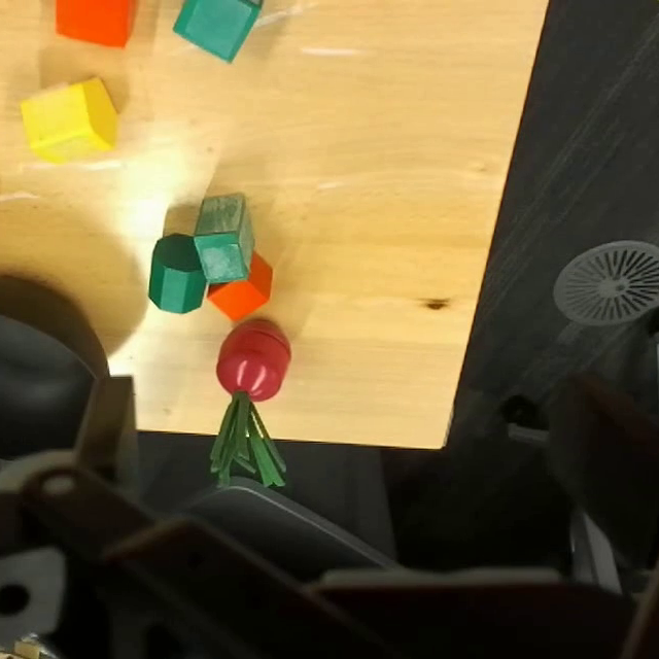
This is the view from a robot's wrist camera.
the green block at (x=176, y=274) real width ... 1.4 inches.
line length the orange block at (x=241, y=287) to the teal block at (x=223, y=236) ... 1.9 inches.
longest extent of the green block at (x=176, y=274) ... 2.0 inches.
